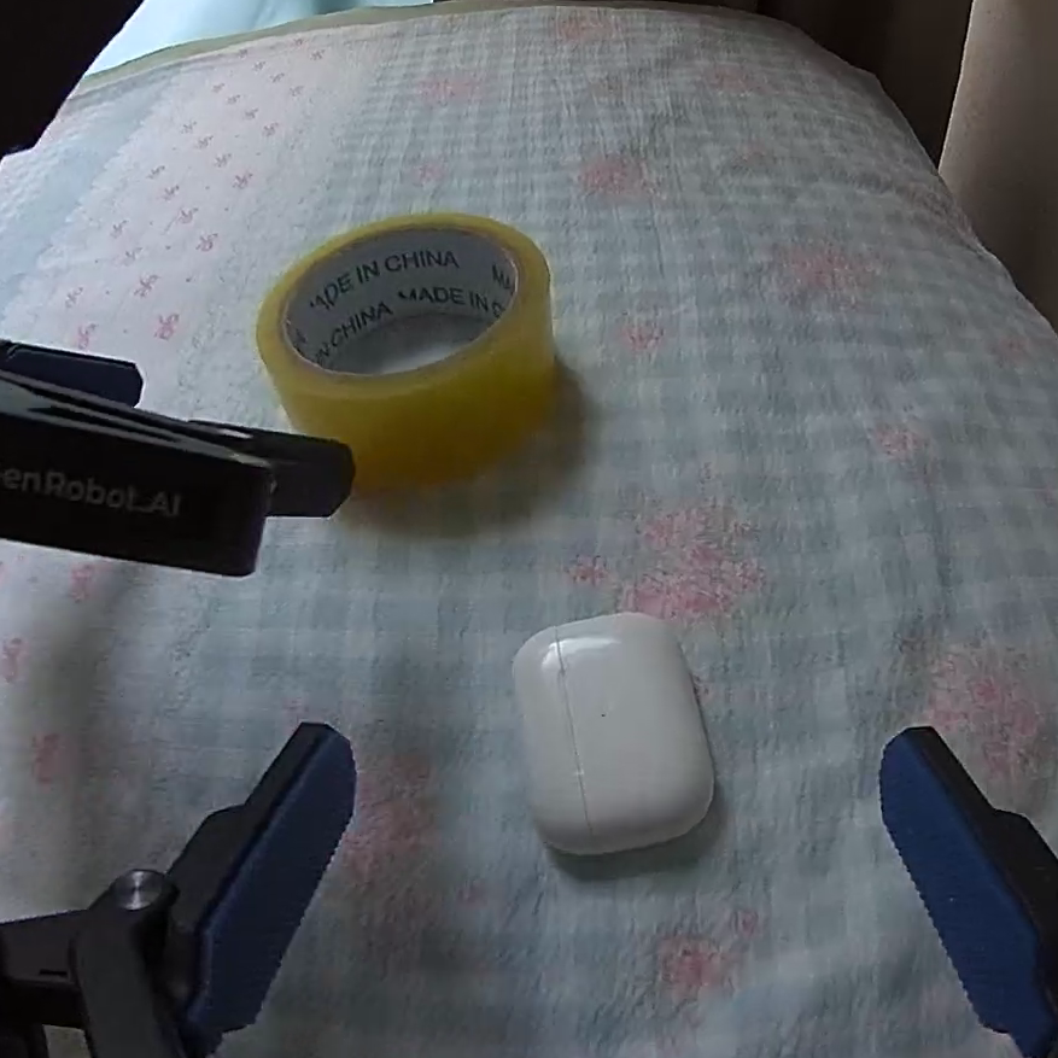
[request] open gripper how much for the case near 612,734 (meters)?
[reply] 0.043 meters.
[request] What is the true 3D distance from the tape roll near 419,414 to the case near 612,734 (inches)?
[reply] 4.0 inches.
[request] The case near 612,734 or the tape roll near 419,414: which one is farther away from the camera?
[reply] The tape roll.
